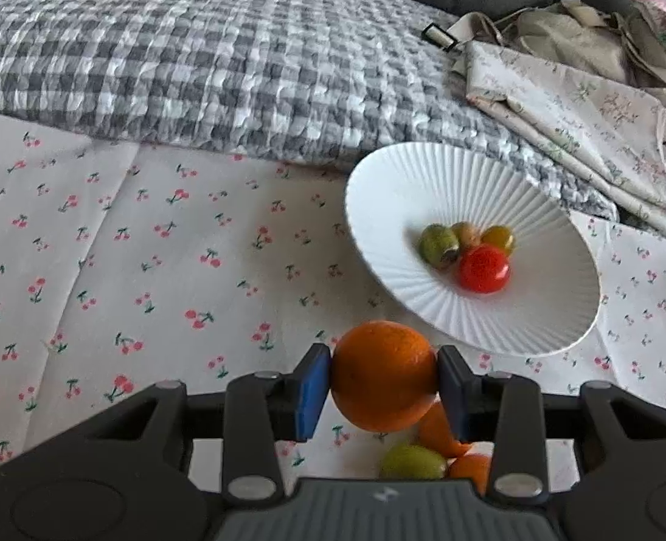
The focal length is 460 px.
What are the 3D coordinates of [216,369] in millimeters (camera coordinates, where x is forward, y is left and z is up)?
(253, 68, -57)

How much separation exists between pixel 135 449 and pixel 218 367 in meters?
0.188

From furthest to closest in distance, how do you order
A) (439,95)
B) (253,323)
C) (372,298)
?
(439,95) > (372,298) > (253,323)

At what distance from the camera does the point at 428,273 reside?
12.90 inches

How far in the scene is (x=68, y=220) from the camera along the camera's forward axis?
289mm

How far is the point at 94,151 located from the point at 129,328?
17.3 centimetres

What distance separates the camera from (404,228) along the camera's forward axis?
34.2 cm

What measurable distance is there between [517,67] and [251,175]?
41.1 cm

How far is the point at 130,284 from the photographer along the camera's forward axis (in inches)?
10.73

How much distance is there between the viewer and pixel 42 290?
25.0 centimetres

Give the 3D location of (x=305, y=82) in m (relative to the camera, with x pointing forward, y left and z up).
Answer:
(0.374, 0.027, 0.164)

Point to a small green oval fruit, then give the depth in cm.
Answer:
(411,460), 22.1 cm

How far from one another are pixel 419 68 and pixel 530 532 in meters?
0.484

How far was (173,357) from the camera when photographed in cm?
25.1

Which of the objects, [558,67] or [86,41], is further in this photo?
[558,67]

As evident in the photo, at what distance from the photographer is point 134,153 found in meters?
0.345

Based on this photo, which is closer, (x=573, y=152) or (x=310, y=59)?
(x=310, y=59)

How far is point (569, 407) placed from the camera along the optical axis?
0.293ft
